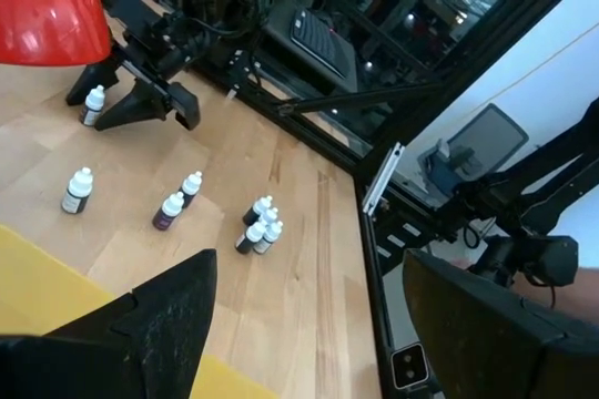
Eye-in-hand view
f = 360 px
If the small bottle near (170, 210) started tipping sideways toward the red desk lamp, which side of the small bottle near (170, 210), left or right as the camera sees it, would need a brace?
left
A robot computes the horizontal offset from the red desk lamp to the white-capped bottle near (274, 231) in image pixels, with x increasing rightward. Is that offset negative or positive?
positive
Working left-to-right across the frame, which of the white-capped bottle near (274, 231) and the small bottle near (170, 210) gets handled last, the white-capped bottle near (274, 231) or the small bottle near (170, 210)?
the white-capped bottle
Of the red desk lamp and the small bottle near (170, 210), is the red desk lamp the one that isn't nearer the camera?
no
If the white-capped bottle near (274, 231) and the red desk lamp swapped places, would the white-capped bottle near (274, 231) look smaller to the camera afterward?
no
